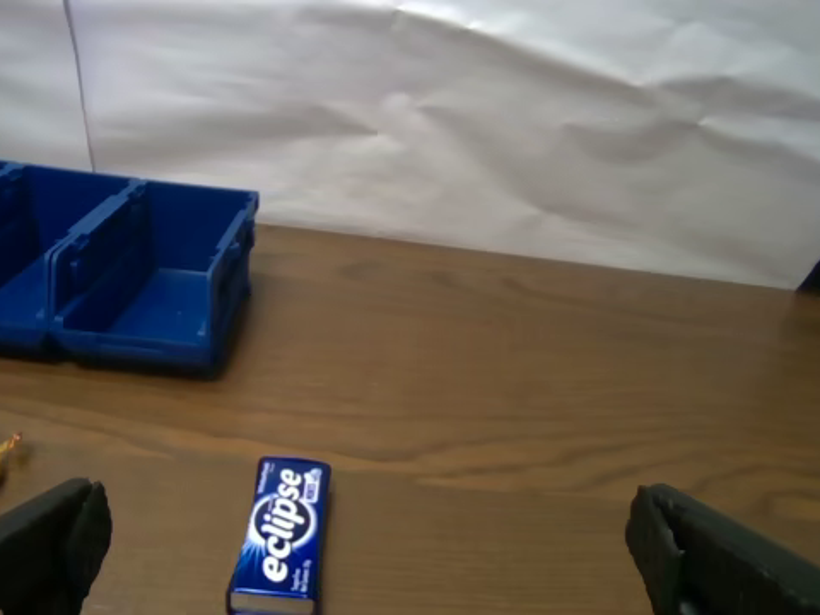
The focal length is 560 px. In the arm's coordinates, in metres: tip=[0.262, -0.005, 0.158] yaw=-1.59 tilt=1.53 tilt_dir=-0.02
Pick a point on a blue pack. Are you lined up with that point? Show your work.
Blue pack: at (277, 573)
Where the gripper would land if lowered vertically: below the image
Gap right in the image ≈ -0.027 m
Gap up in the image ≈ 0.080 m
Image right, in the arm's axes = (cos(yaw), sin(yaw)) = (cos(-1.59), sin(-1.59)) = (-0.019, -1.000)
Image up, in the arm's axes = (-sin(yaw), cos(yaw)) = (1.000, -0.019)
Move = gap right · image right + gap up · image up = -0.027 · (-0.019, -1.000) + 0.080 · (1.000, -0.019) = (0.081, 0.025) m
New position = tip + move = (0.262, -0.005) + (0.081, 0.025) = (0.343, 0.020) m
Distance to move = √(0.081² + 0.025²) = 0.085 m
Lined up (within 0.02 m)? 0.085 ≥ 0.02, so no
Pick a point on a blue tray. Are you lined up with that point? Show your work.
Blue tray: at (94, 270)
Where the gripper would land if lowered vertically: below the image
Gap right in the image ≈ -0.185 m
Gap up in the image ≈ 0.269 m
Image right, in the arm's axes = (cos(yaw), sin(yaw)) = (cos(-1.59), sin(-1.59)) = (-0.019, -1.000)
Image up, in the arm's axes = (-sin(yaw), cos(yaw)) = (1.000, -0.019)
Move = gap right · image right + gap up · image up = -0.185 · (-0.019, -1.000) + 0.269 · (1.000, -0.019) = (0.273, 0.180) m
New position = tip + move = (0.262, -0.005) + (0.273, 0.180) = (0.535, 0.175) m
Distance to move = √(0.273² + 0.180²) = 0.327 m
Lined up (within 0.02 m)? 0.327 ≥ 0.02, so no
